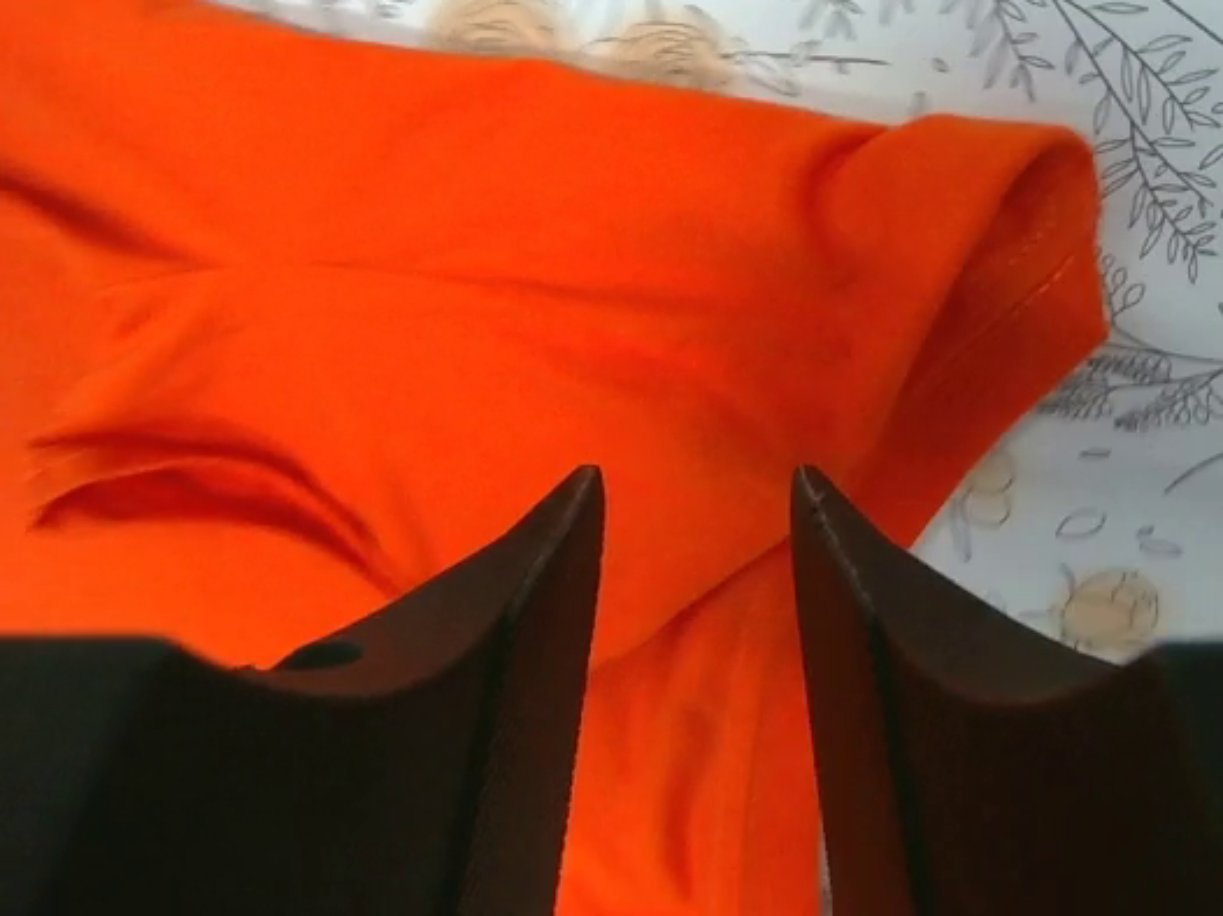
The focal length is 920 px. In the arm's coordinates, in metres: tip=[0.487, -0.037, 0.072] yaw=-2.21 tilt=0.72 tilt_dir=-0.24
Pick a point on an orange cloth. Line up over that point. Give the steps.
Orange cloth: at (312, 298)
Where the gripper would land: (768, 413)
Error right in the picture ≈ -0.117 m
Error up in the picture ≈ 0.019 m
Picture right, in the arm's axes = (cos(yaw), sin(yaw)) = (cos(-2.21), sin(-2.21)) = (-0.597, -0.803)
Picture up, in the arm's axes = (-sin(yaw), cos(yaw)) = (0.803, -0.597)
Move = error right · picture right + error up · picture up = -0.117 · (-0.597, -0.803) + 0.019 · (0.803, -0.597) = (0.085, 0.083) m
Target = tip + move = (0.487, -0.037) + (0.085, 0.083) = (0.572, 0.046) m
Distance to move = √(0.085² + 0.083²) = 0.119 m
Lined up before moving (within 0.02 m)? 0.119 ≥ 0.02, so no
